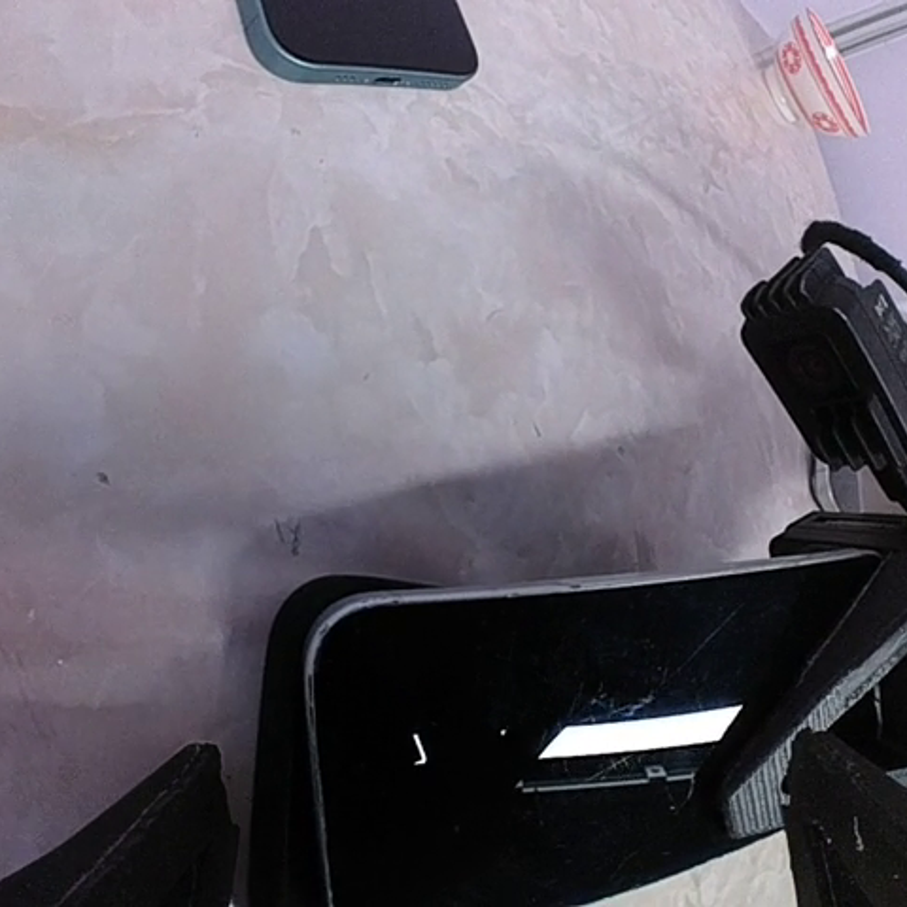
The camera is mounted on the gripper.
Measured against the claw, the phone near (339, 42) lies left.
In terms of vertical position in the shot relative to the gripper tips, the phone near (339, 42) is further up.
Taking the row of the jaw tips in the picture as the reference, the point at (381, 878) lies below it.
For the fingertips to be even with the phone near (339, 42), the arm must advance 10cm.
